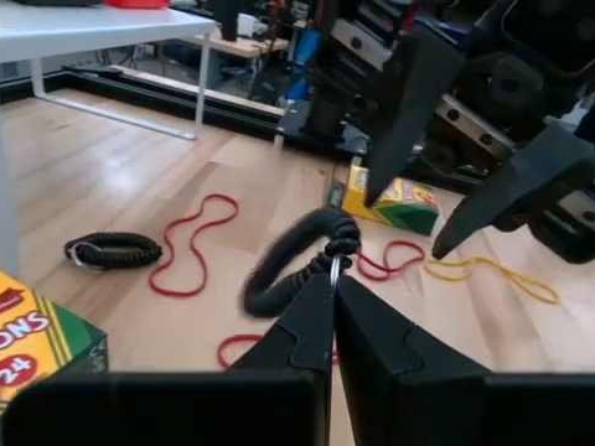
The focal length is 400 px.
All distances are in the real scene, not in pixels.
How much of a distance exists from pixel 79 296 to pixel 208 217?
0.436 ft

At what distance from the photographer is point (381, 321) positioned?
0.076 metres

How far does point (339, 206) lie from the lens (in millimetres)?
421

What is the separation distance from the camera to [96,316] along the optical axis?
0.753 feet

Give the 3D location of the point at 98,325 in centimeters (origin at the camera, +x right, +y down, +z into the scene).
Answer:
(-11.2, 5.8, 22.5)

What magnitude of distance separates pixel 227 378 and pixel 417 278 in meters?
0.327

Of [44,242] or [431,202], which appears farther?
[431,202]

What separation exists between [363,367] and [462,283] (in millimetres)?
309

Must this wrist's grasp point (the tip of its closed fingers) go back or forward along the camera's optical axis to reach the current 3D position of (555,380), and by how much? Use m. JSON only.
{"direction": "back", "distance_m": 0.074}

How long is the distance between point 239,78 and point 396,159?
101.71 inches

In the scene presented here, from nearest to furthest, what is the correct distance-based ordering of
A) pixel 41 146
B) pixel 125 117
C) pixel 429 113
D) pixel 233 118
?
1. pixel 429 113
2. pixel 41 146
3. pixel 125 117
4. pixel 233 118

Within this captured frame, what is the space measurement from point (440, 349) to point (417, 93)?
5.36 inches

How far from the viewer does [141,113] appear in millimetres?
533

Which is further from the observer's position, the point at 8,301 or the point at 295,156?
the point at 295,156

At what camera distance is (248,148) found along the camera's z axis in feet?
1.686

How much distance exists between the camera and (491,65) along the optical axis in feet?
0.616

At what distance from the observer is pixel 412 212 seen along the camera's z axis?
1.338 ft

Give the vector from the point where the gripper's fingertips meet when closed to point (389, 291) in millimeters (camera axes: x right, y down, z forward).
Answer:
(63, 34, 206)

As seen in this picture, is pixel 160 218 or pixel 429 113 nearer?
pixel 429 113

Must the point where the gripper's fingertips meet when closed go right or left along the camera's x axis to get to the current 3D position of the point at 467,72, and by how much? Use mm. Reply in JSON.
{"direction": "right", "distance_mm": 72}

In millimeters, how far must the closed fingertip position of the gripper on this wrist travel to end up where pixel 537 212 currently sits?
134

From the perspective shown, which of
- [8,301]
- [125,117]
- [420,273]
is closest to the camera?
[8,301]

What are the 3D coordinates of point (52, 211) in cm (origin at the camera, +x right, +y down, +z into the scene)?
(-18.8, -0.9, 30.7)

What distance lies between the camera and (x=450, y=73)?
175 millimetres

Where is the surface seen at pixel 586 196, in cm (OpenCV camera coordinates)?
(13.7, -1.3, 18.8)

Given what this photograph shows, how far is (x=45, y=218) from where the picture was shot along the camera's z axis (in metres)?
0.297
